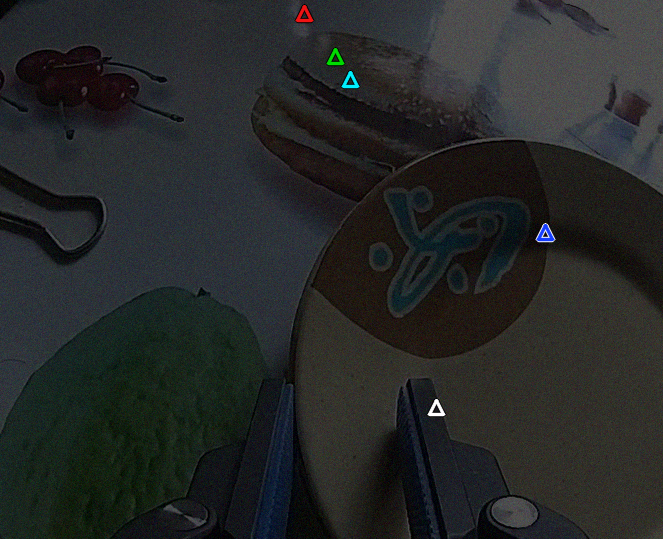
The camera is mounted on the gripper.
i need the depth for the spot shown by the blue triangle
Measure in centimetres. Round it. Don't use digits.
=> sixteen centimetres
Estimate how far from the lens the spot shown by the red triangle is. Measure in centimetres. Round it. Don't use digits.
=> twenty-three centimetres
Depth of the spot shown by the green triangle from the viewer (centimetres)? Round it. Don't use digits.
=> twenty-two centimetres
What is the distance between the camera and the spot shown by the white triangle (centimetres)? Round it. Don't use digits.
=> eleven centimetres
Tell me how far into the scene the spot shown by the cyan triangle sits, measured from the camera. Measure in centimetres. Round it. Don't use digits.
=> twenty-two centimetres
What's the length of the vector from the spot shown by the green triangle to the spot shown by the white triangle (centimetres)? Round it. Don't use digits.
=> sixteen centimetres
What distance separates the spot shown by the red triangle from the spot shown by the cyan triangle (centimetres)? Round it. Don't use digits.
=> four centimetres
